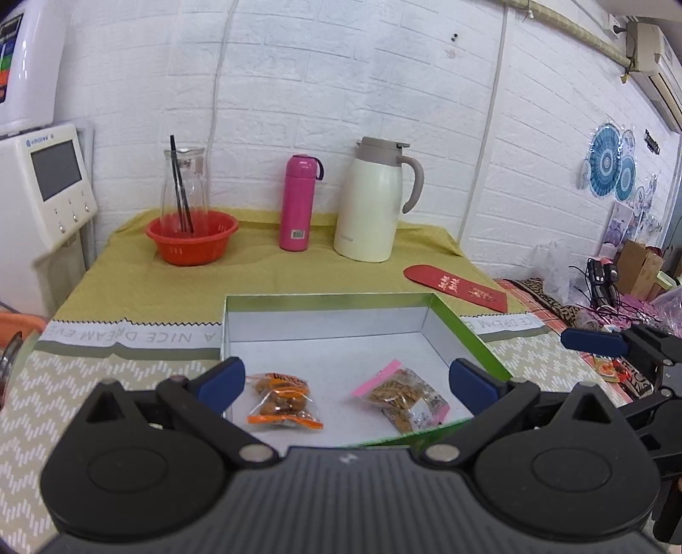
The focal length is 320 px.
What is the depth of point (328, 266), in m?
0.637
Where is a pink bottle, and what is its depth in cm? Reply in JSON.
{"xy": [299, 203], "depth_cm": 63.1}
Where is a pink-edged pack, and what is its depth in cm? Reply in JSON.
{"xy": [405, 399], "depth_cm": 29.9}
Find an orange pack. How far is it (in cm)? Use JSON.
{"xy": [284, 401], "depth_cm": 26.8}
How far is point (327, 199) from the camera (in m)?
0.724
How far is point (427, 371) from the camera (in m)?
0.393
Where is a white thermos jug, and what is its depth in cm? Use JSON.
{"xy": [371, 200], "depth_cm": 63.4}
